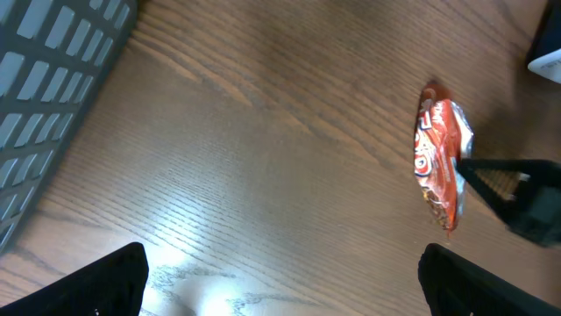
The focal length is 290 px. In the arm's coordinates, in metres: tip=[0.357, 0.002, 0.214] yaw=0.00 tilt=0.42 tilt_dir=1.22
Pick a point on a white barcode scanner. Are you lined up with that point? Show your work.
White barcode scanner: at (544, 55)
Spot straight below the gripper: (251, 175)
Gap right in the image: about 0.328 m
Gap up in the image: about 0.138 m
Image right, in the arm's axes = (cos(yaw), sin(yaw)) = (cos(0.00), sin(0.00)) = (1.000, 0.000)
Image up, in the arm's axes = (-sin(yaw), cos(yaw)) = (0.000, 1.000)
Move = gap right * image right + gap up * image up = 0.328 * (1.000, 0.000) + 0.138 * (0.000, 1.000) = (0.328, 0.138) m
Goal = tip + move = (0.357, 0.002) + (0.328, 0.138) = (0.685, 0.140) m
Length of the move = sqrt(0.328^2 + 0.138^2) = 0.356 m
Lined up (within 0.02 m)? 0.356 >= 0.02, so no
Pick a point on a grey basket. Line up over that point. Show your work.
Grey basket: at (63, 35)
Spot straight below the gripper: (251, 175)
Gap right in the image: about -0.125 m
Gap up in the image: about 0.105 m
Image right, in the arm's axes = (cos(yaw), sin(yaw)) = (cos(0.00), sin(0.00)) = (1.000, 0.000)
Image up, in the arm's axes = (-sin(yaw), cos(yaw)) = (0.000, 1.000)
Move = gap right * image right + gap up * image up = -0.125 * (1.000, 0.000) + 0.105 * (0.000, 1.000) = (-0.125, 0.105) m
Goal = tip + move = (0.357, 0.002) + (-0.125, 0.105) = (0.232, 0.107) m
Length of the move = sqrt((-0.125)^2 + 0.105^2) = 0.163 m
Lined up before moving (within 0.02 m)? 0.163 >= 0.02, so no
